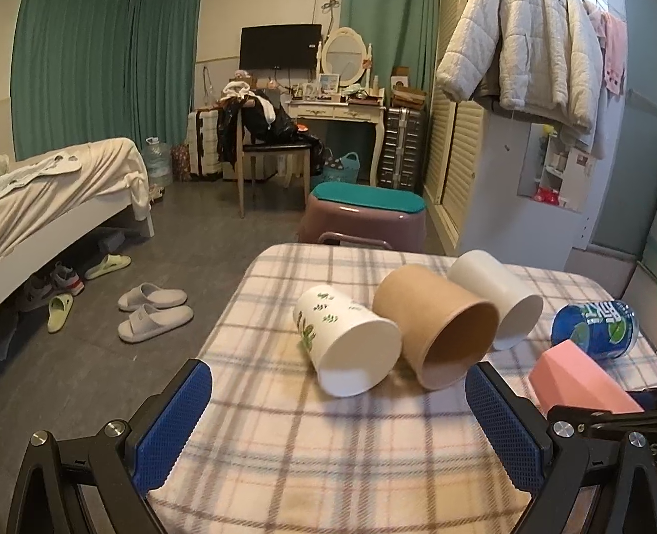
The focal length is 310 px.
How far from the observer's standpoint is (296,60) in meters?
2.251

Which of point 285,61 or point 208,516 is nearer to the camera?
point 208,516

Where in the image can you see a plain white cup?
(501,298)

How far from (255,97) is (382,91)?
115.5cm

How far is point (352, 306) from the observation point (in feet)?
0.777

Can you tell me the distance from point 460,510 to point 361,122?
91.91 inches

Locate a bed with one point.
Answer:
(21,202)

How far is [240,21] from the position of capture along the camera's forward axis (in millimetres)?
2126

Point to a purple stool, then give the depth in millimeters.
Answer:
(365, 217), 751 millimeters

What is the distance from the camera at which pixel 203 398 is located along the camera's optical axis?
97mm

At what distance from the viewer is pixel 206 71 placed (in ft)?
7.989

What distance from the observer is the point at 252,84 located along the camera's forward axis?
2.305 metres

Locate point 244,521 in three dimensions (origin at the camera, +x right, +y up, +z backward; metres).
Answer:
(-0.053, -0.155, -0.138)

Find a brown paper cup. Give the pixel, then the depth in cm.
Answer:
[440,328], 20.1 cm

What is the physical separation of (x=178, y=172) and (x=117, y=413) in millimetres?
2459

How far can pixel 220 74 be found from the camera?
2428 millimetres

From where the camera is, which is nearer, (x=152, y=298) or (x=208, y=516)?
(x=208, y=516)

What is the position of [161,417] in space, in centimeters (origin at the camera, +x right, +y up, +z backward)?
(-4.7, -4.2, -7.1)

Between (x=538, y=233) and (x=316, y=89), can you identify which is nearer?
(x=538, y=233)

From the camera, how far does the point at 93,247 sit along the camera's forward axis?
1400 mm

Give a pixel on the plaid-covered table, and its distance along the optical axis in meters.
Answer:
(349, 475), 0.173 meters

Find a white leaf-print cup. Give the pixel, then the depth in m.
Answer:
(349, 338), 0.211 m

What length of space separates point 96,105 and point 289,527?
3624 millimetres
